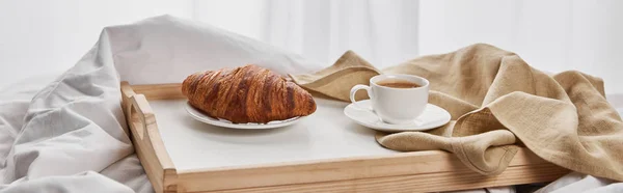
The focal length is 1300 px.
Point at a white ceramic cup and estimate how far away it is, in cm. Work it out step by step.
Location: (396, 99)
Edge pixels: (350, 95), (427, 101)
Span in the image = √((427 − 350)² + (101 − 95)²) = 77 px
Actual span ≈ 9.0 cm
Distance from the camera = focal length × actual span / span in the image = 1300 × 9.0 / 77 = 151.9 cm
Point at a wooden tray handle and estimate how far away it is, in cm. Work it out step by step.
Location: (140, 115)
Edge pixels: (137, 94), (144, 139)
Span in the image = √((144 − 137)² + (139 − 94)²) = 46 px
Actual span ≈ 5.1 cm
Distance from the camera = focal length × actual span / span in the image = 1300 × 5.1 / 46 = 144.1 cm
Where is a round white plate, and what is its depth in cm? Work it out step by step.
Location: (237, 126)
Edge pixels: (186, 111), (300, 119)
Span in the image = √((300 − 186)² + (119 − 111)²) = 114 px
Actual span ≈ 13.6 cm
Distance from the camera = focal length × actual span / span in the image = 1300 × 13.6 / 114 = 155.1 cm
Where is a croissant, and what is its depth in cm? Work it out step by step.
Location: (247, 94)
Edge pixels: (182, 87), (315, 103)
Span in the image = √((315 − 182)² + (103 − 87)²) = 134 px
Actual span ≈ 15.7 cm
Distance from the camera = focal length × actual span / span in the image = 1300 × 15.7 / 134 = 152.3 cm
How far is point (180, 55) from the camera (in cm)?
175.8
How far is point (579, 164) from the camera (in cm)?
142.2
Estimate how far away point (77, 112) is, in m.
1.53
